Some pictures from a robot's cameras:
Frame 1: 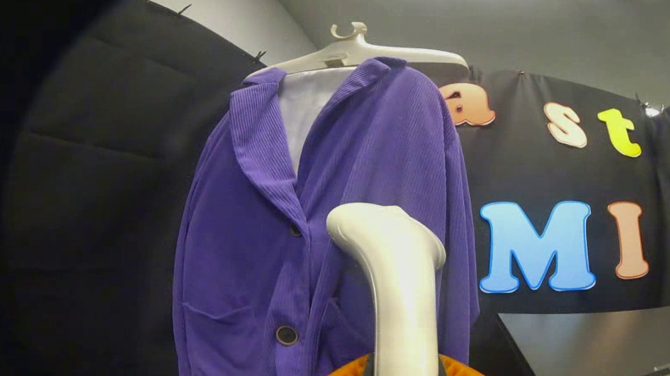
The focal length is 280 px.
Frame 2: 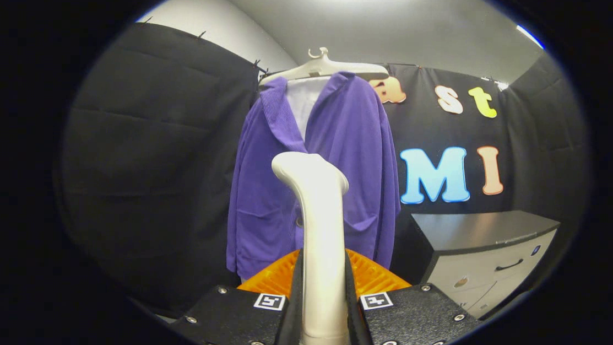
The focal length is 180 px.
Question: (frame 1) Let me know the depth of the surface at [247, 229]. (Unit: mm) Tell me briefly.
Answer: I'd say 295 millimeters.

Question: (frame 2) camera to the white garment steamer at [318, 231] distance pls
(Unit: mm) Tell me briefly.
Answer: The white garment steamer at [318, 231] sits about 125 millimeters away.

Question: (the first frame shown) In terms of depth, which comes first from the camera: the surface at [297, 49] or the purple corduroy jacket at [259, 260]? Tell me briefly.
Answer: I'd say the purple corduroy jacket at [259, 260].

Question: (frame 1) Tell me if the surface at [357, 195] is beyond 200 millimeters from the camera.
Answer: Yes.

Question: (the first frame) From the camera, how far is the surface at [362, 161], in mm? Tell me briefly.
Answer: It's 278 millimeters away.

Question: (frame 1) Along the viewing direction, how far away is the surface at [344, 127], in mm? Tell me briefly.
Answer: Maybe 305 millimeters.

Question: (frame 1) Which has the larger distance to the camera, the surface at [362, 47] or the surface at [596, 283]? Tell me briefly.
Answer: The more distant is the surface at [596, 283].

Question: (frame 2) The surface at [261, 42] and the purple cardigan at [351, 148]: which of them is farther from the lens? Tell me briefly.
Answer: Farther: the surface at [261, 42]

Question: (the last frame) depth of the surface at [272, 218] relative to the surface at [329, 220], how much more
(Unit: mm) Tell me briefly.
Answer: My estimate is 239 millimeters.

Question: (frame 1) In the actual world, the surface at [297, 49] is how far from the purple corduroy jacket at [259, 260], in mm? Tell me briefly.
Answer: That's roughly 2756 millimeters.

